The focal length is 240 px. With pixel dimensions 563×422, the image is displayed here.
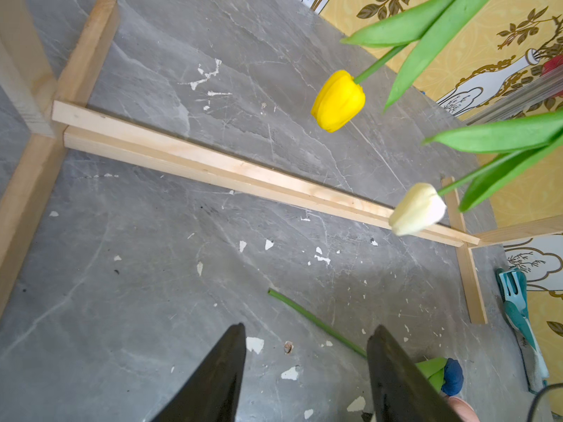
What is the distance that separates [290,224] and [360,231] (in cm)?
11.6

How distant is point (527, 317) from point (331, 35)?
0.713 meters

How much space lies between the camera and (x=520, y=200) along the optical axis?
1.943 feet

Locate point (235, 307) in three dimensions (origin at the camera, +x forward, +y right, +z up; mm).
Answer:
(223, -41, -83)

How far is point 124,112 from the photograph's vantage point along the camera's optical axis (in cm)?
22.7

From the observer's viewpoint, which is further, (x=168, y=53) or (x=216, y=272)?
(x=168, y=53)

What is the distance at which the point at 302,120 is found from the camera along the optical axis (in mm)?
333

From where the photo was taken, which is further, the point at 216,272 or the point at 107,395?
the point at 216,272

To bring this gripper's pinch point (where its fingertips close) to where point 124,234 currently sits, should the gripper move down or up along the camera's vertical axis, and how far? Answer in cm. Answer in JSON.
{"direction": "up", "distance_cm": 3.1}

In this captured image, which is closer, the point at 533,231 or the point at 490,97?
the point at 533,231

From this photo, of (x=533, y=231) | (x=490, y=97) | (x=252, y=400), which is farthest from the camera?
(x=490, y=97)

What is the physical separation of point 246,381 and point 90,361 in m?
0.113

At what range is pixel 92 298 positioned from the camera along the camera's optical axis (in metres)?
0.181

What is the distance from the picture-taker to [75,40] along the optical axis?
0.225 metres

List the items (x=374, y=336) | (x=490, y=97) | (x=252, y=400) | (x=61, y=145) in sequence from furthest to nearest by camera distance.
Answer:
(x=490, y=97) > (x=252, y=400) > (x=61, y=145) > (x=374, y=336)

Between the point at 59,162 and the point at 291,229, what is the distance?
20.3 cm

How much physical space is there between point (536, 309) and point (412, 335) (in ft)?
1.674

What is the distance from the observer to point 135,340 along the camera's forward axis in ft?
0.609

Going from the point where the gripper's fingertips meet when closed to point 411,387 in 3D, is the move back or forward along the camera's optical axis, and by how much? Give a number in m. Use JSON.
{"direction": "back", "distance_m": 0.035}

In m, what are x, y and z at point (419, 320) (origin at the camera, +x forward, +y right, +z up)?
(0.335, 0.205, -0.152)

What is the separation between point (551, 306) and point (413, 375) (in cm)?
78.4

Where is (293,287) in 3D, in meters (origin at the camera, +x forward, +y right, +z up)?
(0.256, 0.015, -0.077)

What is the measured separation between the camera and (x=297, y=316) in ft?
0.815

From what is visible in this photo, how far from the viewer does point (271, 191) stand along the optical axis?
0.807 ft

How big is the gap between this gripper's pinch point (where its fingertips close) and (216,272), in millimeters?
145

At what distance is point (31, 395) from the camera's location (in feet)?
0.517

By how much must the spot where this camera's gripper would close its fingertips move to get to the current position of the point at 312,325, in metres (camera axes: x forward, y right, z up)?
(0.158, 0.025, -0.067)
